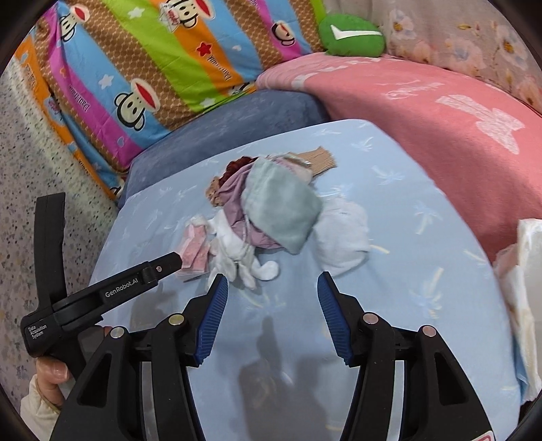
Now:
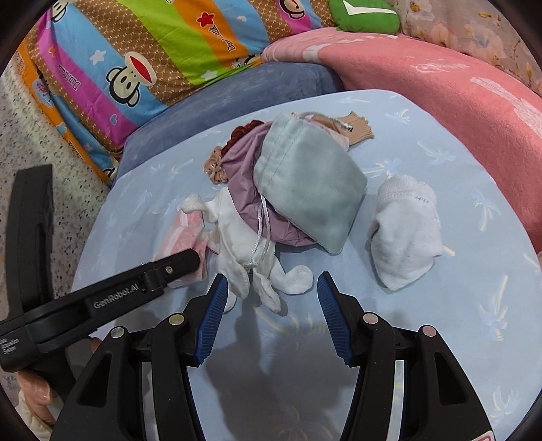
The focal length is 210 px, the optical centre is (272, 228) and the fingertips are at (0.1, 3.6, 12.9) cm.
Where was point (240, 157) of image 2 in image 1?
[231, 188]
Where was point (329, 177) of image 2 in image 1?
[290, 201]
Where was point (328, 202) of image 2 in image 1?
[288, 219]
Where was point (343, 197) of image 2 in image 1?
[300, 215]
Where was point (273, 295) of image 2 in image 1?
[251, 279]
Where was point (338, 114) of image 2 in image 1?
[310, 148]
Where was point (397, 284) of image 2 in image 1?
[332, 271]
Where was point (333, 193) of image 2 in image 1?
[293, 212]
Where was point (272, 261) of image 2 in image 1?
[252, 258]
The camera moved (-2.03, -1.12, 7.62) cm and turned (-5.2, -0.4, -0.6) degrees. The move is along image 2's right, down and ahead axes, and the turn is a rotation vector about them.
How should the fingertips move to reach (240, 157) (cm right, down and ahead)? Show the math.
In image 1: (231, 188)
Lens distortion: too large to triangulate
Depth ≈ 16.6 cm
Right of the camera ≈ -2.7 cm
Down from the camera ≈ -5.9 cm
Offset = (right, down, depth) - fingertips = (-2.7, -5.9, 16.6) - (0.1, 3.6, 12.9) = (-2.8, -9.5, 3.7) cm
Between the fingers? no
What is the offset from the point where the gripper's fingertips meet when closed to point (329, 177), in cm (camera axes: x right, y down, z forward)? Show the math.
In image 1: (290, 201)
Lens distortion: small
With the camera's turn undone = (290, 201) rotated by (5.2, 0.4, 0.6) degrees = (292, 182)
Disparity in x = 292 - 329 = -37 px
Pixels from centre = 292 - 272 = 20 px
Depth = (focal length × move right - pixels from centre × move ahead) / disparity = (210 × (-2.03) - 20 × 7.62) / (-37) = (-426.3 - 152.4) / (-37) = -578.7 / (-37) = 15.6 cm
Right of the camera ≈ 4.4 cm
Down from the camera ≈ -4.0 cm
Offset = (right, down, depth) - fingertips = (4.4, -4.0, 15.6) - (0.1, 3.6, 12.9) = (4.3, -7.6, 2.7) cm
Between the fingers? no
